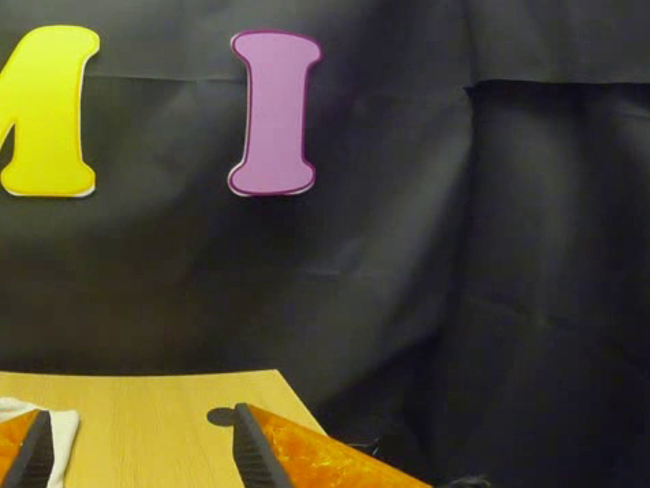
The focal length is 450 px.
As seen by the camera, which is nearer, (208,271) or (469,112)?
(208,271)

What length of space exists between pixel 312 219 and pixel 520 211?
1.356 feet

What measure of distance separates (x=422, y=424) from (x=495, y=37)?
903mm

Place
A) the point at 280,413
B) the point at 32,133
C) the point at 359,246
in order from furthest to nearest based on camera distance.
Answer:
1. the point at 359,246
2. the point at 280,413
3. the point at 32,133

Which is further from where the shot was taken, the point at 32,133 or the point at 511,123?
the point at 511,123

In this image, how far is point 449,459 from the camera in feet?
2.583

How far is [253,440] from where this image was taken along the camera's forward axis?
0.424 ft

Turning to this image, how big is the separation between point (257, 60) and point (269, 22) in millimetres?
93

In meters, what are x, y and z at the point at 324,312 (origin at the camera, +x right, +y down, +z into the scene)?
(0.004, 0.150, 0.863)

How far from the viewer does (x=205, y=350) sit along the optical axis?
76.7 centimetres

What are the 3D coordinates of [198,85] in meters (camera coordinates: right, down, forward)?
(-0.195, -0.300, 0.662)

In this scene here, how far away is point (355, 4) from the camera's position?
77.1 centimetres

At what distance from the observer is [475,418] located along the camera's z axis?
30.44 inches

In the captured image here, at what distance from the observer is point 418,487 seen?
0.103 metres

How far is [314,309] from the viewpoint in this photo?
85.2cm

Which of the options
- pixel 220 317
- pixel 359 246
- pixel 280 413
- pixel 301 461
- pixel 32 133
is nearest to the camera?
pixel 301 461

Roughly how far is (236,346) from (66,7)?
76.0 centimetres

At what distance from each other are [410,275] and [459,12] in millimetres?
672

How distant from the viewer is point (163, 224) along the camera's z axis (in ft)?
2.219

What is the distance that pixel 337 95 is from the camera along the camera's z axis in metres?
0.783

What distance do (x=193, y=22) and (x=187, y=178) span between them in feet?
1.024

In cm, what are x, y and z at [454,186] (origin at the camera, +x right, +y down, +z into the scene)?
(27.8, -12.5, 88.6)

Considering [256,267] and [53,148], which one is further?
[256,267]
